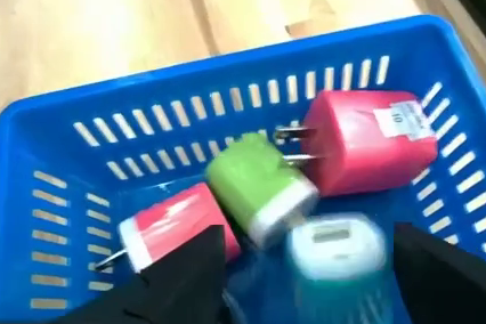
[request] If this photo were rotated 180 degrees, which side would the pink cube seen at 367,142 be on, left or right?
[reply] Left.
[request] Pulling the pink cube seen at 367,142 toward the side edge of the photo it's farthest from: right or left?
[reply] Left.
